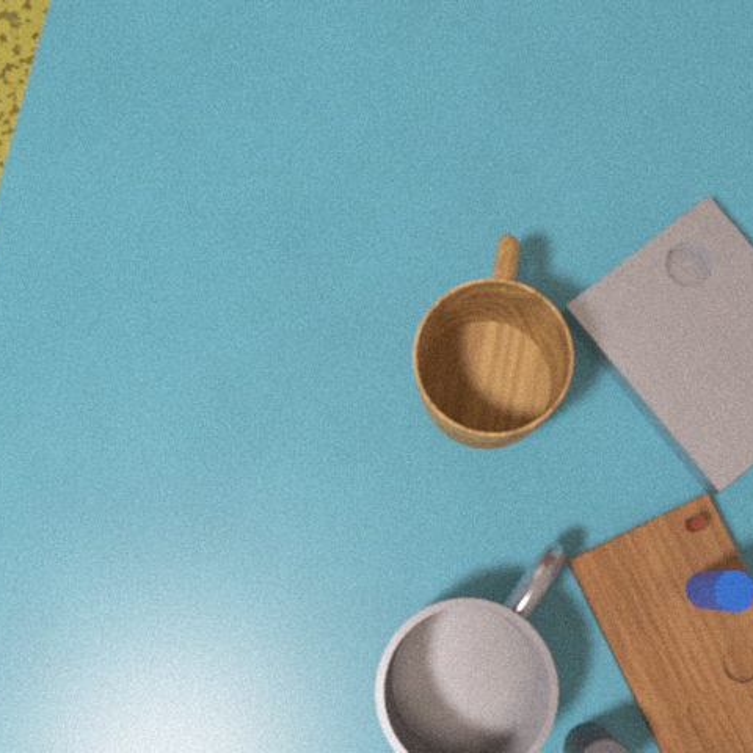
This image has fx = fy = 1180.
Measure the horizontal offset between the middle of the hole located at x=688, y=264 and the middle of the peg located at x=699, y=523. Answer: 0.13 metres.
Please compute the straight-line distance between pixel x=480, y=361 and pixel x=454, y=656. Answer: 0.14 metres.
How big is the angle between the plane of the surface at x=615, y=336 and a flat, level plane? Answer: 0°.
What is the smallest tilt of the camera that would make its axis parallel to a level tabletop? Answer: 80°.
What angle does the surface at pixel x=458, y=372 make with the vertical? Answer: 90°.
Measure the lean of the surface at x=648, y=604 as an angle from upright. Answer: 90°.
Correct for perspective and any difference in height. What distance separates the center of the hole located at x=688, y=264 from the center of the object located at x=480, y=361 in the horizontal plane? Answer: 0.11 metres.
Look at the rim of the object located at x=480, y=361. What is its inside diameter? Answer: 0.07 metres.
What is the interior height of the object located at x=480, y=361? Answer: 0.07 metres.
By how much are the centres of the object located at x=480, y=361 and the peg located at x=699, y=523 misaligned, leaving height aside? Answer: 0.12 metres.
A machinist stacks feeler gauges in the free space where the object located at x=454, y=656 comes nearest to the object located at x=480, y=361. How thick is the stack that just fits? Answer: 0.05 metres.
